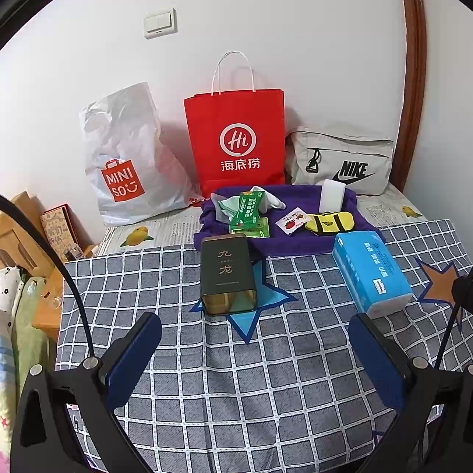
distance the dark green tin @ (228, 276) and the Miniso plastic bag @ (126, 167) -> around 32.2 centimeters
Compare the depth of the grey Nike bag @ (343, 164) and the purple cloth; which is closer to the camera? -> the purple cloth
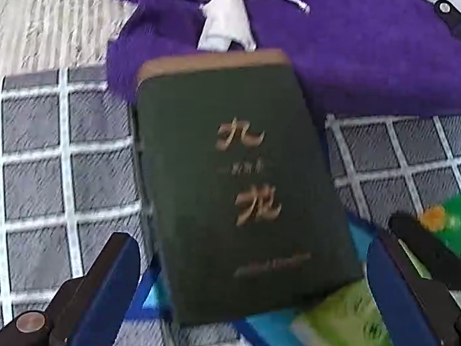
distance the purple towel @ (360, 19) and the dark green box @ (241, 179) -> around 21.1 centimeters
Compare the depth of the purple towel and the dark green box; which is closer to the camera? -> the dark green box
